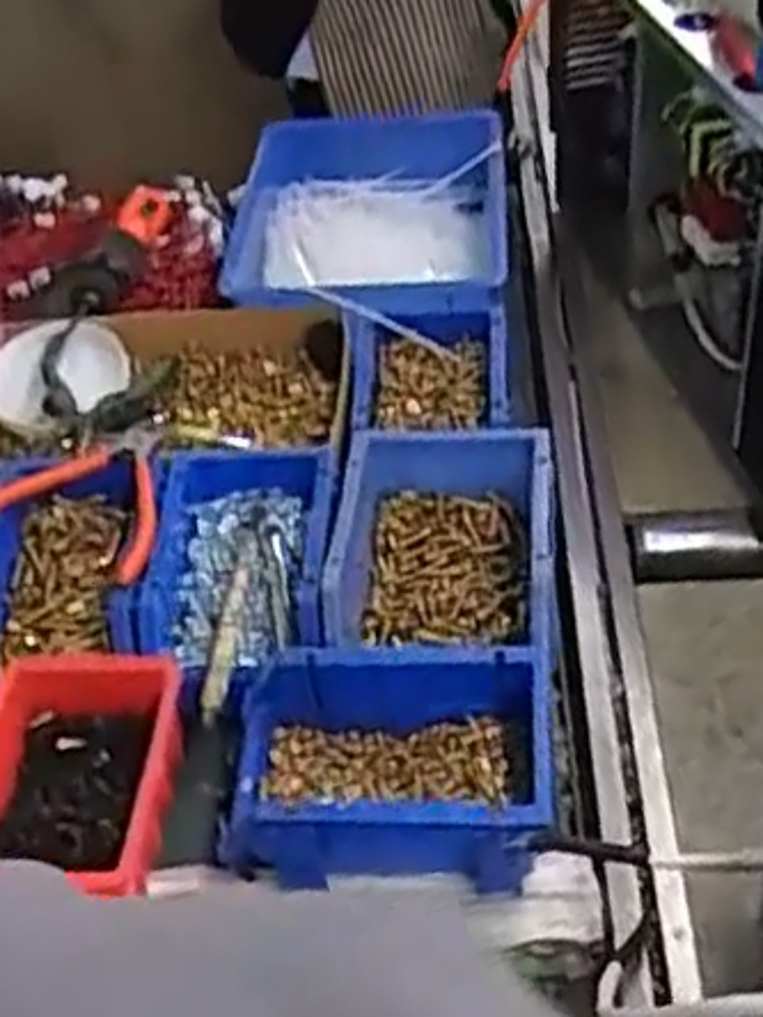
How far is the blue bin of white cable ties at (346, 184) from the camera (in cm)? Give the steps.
Endpoints: (233, 215), (505, 215)
Real span: about 22.0 cm
Span in the image = 505 - 233 = 272 px
Focal length: about 1320 px
Distance from the camera = focal length * real span / span in the image = 1320 * 22.0 / 272 = 106.8 cm
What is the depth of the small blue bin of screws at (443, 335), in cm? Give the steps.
Endpoints: (351, 369), (510, 370)
Real span: about 10.8 cm
Span in the image = sqrt((510 - 351)^2 + (370 - 369)^2) = 159 px
Distance from the camera = focal length * real span / span in the image = 1320 * 10.8 / 159 = 89.7 cm
